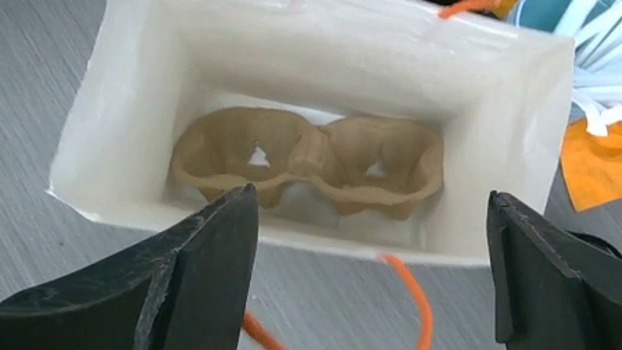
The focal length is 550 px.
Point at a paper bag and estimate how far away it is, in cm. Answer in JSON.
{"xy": [321, 45], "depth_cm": 32.9}
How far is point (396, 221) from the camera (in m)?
0.46
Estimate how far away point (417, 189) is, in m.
0.42
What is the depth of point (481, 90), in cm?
35.1
